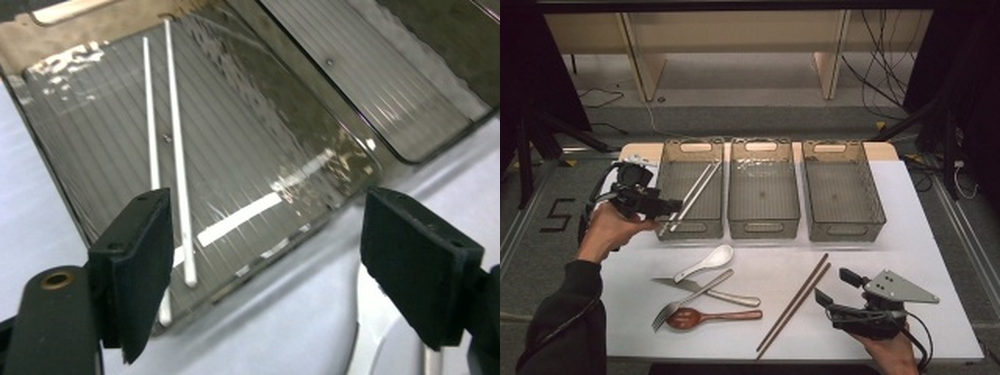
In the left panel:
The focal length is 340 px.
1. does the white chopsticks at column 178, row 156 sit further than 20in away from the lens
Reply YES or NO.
NO
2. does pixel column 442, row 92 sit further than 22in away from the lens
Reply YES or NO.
NO
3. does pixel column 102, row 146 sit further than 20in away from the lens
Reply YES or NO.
NO
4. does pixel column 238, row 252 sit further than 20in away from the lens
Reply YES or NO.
NO
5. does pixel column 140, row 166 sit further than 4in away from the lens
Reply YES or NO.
YES
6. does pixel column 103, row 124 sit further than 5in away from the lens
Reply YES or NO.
YES
